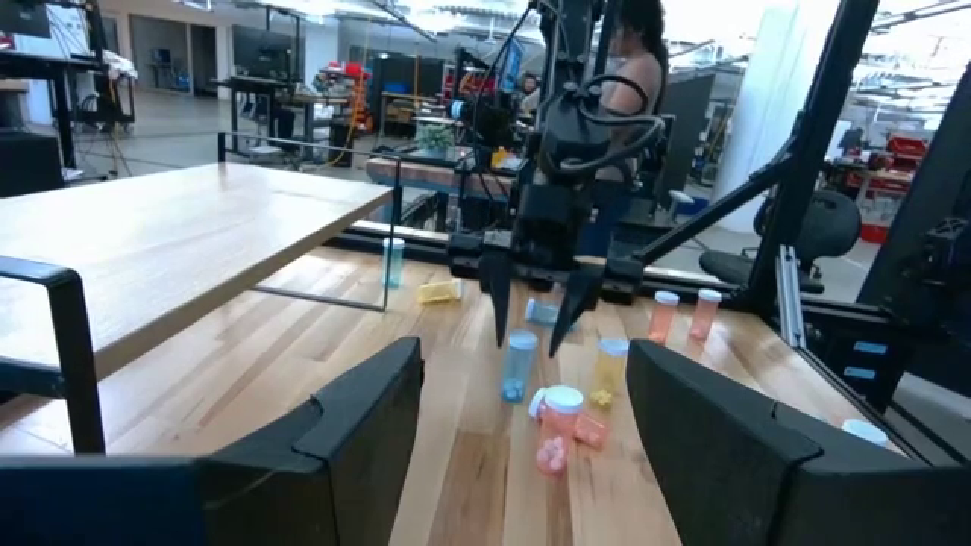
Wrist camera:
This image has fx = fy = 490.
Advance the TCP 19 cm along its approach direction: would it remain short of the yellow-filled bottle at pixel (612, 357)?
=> yep
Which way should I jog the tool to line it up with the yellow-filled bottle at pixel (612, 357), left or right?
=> right
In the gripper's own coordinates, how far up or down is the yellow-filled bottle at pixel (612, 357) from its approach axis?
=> down by 15.8 cm
